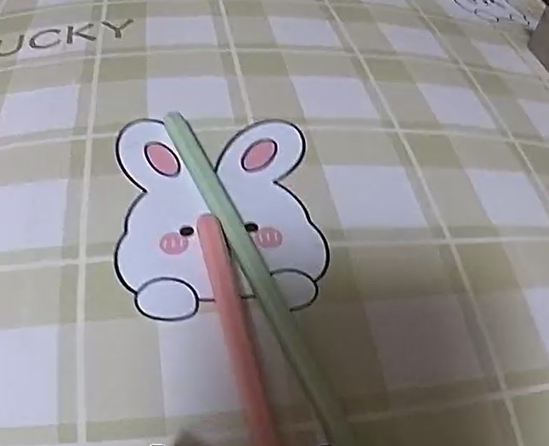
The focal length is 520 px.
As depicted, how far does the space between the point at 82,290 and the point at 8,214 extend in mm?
46

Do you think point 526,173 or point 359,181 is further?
point 526,173

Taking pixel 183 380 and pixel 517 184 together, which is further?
pixel 517 184

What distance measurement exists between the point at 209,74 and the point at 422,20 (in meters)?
0.159

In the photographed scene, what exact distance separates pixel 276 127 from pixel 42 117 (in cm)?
9.9

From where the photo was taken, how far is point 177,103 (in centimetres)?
21.7

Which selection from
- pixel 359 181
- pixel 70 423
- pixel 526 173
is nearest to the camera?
pixel 70 423

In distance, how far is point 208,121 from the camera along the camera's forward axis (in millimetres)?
212

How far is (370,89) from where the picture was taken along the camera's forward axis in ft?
0.801

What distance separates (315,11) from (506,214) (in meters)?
0.165

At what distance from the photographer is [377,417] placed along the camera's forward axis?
0.462 ft

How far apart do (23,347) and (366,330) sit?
10.5 centimetres

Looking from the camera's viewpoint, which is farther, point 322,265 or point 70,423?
point 322,265

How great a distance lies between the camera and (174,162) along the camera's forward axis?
0.194 metres

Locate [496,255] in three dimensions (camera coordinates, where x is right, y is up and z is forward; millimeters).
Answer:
(85, -10, 189)

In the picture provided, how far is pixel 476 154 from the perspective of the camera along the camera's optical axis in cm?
22.7

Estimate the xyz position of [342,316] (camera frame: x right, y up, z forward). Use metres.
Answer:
(0.022, -0.029, 0.161)

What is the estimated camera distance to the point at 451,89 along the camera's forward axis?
0.850 feet

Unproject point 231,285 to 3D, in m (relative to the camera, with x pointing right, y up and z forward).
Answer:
(-0.013, -0.019, 0.160)

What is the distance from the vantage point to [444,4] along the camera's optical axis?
340 millimetres

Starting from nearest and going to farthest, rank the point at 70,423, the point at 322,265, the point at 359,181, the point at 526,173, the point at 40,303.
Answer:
the point at 70,423, the point at 40,303, the point at 322,265, the point at 359,181, the point at 526,173

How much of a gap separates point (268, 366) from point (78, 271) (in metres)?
0.067

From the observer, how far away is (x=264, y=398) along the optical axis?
0.139m
